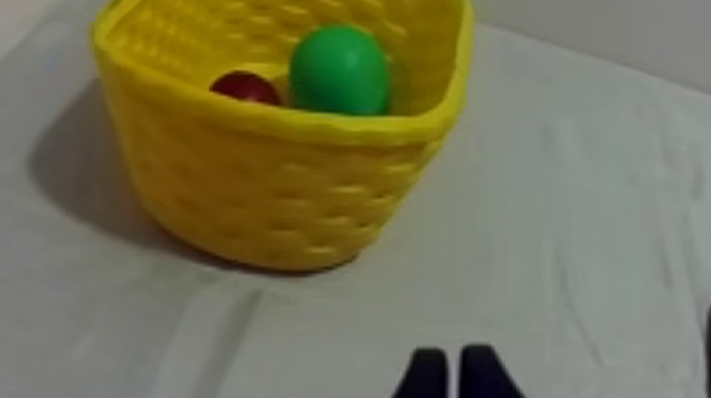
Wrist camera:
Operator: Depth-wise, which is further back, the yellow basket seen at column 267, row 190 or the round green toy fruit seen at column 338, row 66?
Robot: Probably the round green toy fruit.
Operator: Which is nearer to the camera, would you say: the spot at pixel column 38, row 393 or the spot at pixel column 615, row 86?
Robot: The spot at pixel column 38, row 393, by the look of it.
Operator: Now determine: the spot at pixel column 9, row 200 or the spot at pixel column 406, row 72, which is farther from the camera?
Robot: The spot at pixel column 406, row 72, it's more distant.
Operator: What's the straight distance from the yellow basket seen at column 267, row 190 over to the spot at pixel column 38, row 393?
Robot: About 14 cm apart.
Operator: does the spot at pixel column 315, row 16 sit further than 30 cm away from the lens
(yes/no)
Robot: yes
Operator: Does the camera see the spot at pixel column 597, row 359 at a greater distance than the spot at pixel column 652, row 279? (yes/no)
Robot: no
